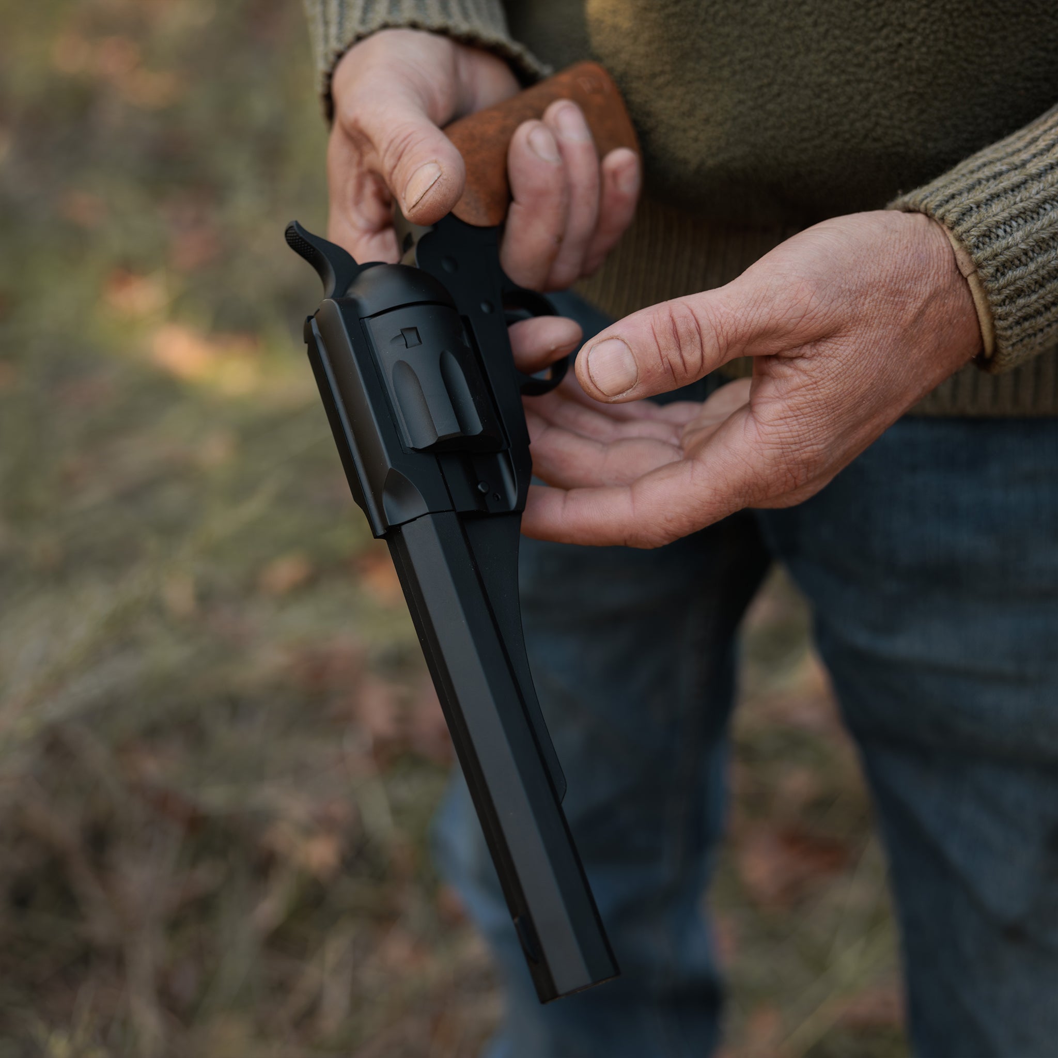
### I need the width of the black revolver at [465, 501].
5.1 cm

